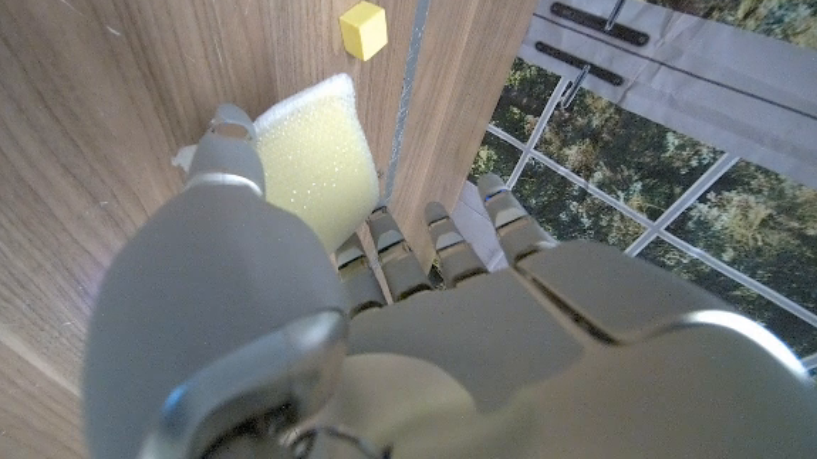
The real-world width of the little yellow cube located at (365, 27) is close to 35 mm.
